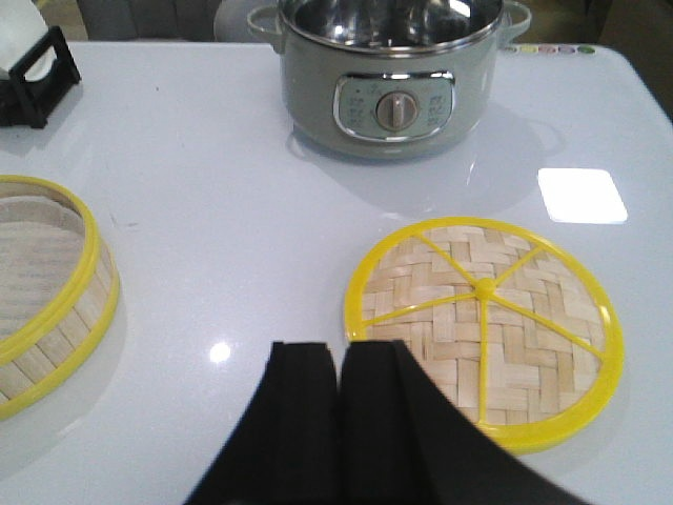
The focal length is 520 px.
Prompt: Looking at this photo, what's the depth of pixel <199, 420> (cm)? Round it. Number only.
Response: 39

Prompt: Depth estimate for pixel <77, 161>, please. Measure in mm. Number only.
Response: 599

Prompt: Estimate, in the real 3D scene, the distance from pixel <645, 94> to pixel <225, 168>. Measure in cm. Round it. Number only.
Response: 55

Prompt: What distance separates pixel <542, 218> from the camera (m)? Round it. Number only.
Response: 0.53

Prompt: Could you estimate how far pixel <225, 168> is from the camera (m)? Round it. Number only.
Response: 0.59

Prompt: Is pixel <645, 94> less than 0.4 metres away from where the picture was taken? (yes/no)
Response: no

